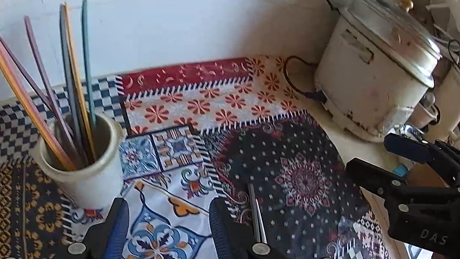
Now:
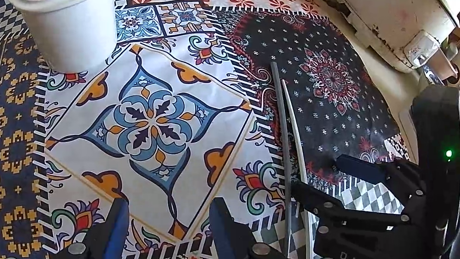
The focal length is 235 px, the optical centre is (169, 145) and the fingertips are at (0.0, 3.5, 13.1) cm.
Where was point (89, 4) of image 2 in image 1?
[102, 172]
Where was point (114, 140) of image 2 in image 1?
out of view
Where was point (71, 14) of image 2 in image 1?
[89, 179]
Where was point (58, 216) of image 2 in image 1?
out of view
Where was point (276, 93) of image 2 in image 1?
[252, 212]
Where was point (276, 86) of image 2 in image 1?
[252, 206]
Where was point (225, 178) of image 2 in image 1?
out of view
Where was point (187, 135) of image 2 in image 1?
out of view
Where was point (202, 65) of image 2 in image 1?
[192, 199]
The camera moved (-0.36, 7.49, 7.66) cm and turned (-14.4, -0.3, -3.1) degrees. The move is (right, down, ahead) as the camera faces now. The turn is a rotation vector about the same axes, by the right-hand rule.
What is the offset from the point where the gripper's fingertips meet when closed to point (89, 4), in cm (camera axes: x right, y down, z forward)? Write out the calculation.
Match in image 1: (102, 172)
Lens distortion: too large to triangulate
Depth by eye: about 14.7 cm
Right of the camera: about -6.1 cm
Down from the camera: about -10.6 cm
From the fingertips = (right, down, depth) - fingertips = (-6.1, -10.6, 14.7) - (0.0, 3.5, 13.1) = (-6.1, -14.1, 1.6) cm
Would closing now pinch that exact spot? no
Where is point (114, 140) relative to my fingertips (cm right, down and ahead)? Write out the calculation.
Match in image 1: out of view, so can't triangulate
Depth by eye: about 19.0 cm
Right of the camera: about -4.6 cm
Down from the camera: about -0.4 cm
From the fingertips = (right, down, depth) - fingertips = (-4.6, -0.4, 19.0) - (0.0, 3.5, 13.1) = (-4.6, -3.9, 5.9) cm
Would closing now pinch that exact spot? no
